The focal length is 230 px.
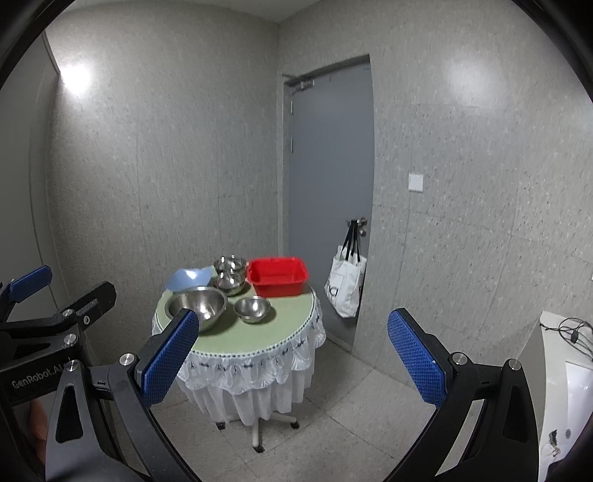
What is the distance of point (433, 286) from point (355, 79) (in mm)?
1360

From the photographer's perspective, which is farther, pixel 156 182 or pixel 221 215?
pixel 221 215

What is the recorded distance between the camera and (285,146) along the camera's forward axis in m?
1.792

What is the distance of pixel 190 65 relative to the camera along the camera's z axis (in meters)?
1.151

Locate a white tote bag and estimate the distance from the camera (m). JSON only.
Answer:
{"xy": [344, 289], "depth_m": 1.405}

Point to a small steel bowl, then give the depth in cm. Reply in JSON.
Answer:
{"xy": [252, 309], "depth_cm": 71.8}

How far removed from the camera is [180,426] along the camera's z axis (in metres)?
0.928

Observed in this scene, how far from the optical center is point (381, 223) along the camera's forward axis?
49.73 inches

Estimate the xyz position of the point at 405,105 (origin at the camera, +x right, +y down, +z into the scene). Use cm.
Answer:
(60.1, -74.2, 95.4)

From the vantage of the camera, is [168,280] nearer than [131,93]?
No

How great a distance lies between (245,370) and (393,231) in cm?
104.6

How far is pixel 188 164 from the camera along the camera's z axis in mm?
1400

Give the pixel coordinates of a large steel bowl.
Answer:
(196, 306)

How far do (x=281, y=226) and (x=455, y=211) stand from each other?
143.9 centimetres

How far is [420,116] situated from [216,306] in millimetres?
1262

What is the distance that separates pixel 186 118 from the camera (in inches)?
50.85

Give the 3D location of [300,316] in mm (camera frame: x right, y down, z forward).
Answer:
(27, 234, 724)

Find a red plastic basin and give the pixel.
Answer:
[277,276]

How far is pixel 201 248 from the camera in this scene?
5.323 feet

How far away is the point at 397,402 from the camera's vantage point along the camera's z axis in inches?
44.62

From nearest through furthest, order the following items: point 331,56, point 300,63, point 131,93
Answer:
point 131,93 < point 331,56 < point 300,63

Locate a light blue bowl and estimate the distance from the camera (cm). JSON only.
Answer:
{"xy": [188, 278], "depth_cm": 84.3}

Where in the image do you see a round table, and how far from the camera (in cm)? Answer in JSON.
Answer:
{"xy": [289, 326], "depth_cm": 67.4}
